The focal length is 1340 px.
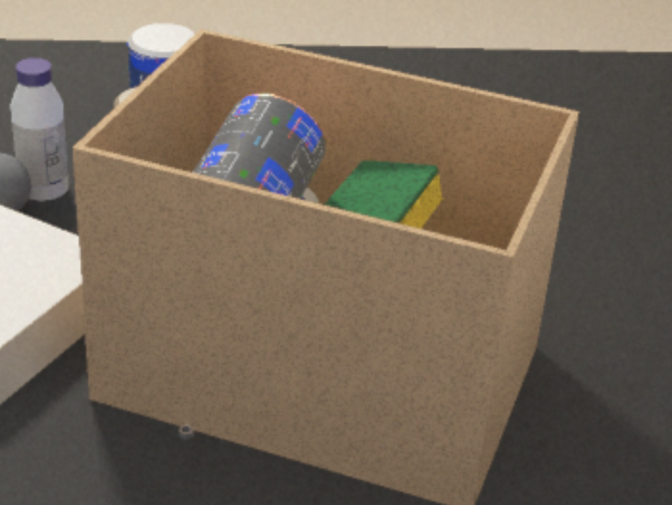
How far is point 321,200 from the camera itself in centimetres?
108.4

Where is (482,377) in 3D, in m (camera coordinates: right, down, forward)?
(0.096, 0.081, 0.870)

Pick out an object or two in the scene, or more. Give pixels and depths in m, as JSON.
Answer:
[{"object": "bottle", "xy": [39, 129], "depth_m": 1.189}]

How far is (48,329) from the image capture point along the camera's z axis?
102.8cm

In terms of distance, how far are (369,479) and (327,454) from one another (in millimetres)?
35

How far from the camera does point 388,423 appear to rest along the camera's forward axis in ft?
3.019

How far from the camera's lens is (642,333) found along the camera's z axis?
1.117 meters

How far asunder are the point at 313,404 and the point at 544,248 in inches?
7.95

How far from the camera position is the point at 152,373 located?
0.975 m

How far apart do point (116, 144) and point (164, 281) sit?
102 mm

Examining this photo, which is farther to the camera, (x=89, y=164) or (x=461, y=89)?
(x=461, y=89)

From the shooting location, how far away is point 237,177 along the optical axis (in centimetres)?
89.5

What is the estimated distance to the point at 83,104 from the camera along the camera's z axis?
54.36 inches

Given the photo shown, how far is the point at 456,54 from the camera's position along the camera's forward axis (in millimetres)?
1523

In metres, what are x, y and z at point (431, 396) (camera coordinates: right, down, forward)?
(0.064, 0.096, 0.894)

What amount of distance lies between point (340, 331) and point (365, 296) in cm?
3.7
